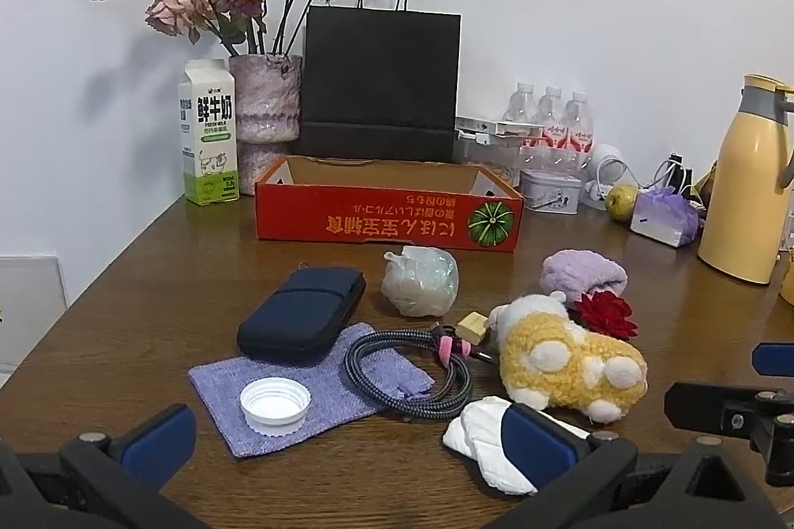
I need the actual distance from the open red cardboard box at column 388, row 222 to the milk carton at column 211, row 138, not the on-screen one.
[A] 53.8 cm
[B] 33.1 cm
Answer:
B
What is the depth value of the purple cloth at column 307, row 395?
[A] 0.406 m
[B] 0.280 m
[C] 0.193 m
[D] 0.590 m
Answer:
B
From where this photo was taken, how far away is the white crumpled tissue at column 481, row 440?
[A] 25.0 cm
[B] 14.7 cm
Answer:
A
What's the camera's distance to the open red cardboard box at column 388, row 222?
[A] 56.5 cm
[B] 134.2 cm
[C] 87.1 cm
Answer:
A
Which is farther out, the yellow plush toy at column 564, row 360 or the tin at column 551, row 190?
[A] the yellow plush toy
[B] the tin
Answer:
B
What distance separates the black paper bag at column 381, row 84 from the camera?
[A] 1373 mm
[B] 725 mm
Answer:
B
